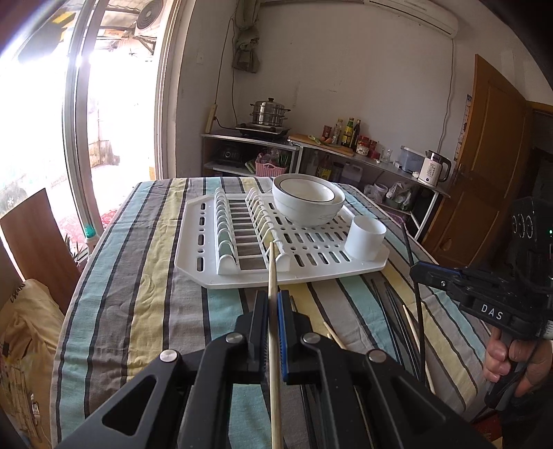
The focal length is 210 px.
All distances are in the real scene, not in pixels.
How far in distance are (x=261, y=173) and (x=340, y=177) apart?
642 millimetres

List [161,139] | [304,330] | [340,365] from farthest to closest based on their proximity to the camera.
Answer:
[161,139], [304,330], [340,365]

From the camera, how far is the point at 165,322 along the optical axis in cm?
22.4

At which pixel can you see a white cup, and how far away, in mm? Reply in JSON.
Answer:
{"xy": [365, 239], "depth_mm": 347}

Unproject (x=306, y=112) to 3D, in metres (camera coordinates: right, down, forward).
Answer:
(0.268, -1.078, 1.524)

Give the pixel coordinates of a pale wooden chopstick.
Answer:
[272,269]

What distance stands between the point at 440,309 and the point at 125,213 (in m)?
0.700

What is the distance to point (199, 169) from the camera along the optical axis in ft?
5.057

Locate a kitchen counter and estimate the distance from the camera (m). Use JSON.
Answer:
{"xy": [374, 163], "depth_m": 1.245}

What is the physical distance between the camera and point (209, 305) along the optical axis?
0.854ft

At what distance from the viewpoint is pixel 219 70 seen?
116.5cm

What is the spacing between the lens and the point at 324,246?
396mm

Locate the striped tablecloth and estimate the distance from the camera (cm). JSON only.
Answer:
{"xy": [138, 276], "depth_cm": 27.3}

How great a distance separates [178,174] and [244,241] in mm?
1233

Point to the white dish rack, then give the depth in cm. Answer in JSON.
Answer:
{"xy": [204, 249], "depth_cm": 33.6}

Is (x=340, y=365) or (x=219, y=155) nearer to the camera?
(x=340, y=365)

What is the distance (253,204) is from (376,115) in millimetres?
1548

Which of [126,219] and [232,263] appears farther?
[126,219]

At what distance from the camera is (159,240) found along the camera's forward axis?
347 millimetres

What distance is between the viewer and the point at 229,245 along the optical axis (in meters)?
0.316

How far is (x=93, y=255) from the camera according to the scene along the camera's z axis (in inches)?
11.07

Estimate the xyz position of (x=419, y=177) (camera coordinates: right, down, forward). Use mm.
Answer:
(1008, -447, 1171)
